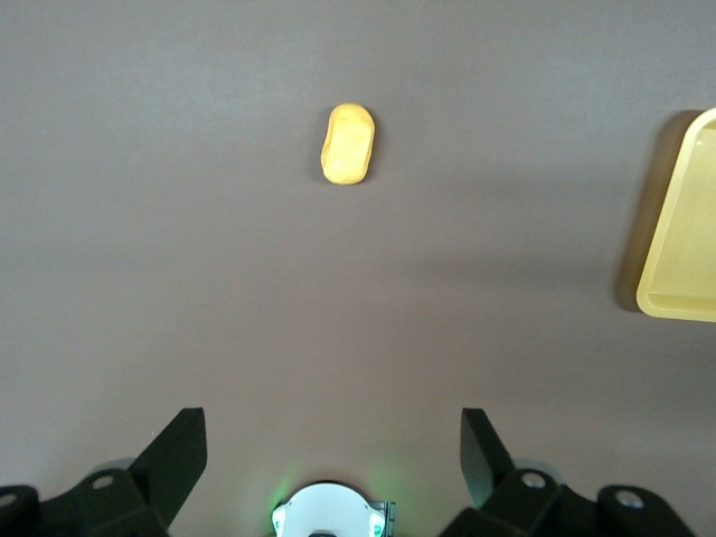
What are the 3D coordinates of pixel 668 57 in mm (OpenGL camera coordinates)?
(355, 250, -498)

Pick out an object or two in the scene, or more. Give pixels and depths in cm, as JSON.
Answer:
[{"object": "potato", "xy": [347, 144], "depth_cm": 49.9}]

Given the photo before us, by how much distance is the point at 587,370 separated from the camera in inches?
24.78

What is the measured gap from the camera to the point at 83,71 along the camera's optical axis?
0.529m

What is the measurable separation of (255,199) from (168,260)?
0.156m

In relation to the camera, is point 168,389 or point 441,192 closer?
point 441,192

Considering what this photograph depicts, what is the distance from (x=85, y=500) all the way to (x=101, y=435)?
74.3 cm

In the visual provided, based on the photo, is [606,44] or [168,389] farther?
[168,389]

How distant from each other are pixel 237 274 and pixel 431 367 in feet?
1.016

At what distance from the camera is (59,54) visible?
20.67 inches

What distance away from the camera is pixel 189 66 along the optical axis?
52.3 cm

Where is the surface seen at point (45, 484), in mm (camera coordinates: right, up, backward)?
(-548, -367, -747)

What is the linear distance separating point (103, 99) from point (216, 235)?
21.6cm

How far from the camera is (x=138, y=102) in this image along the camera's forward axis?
0.539 metres

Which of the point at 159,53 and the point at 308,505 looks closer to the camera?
the point at 159,53

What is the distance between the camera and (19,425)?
70.8cm

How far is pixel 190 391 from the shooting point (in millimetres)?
671

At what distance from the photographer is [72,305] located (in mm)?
634
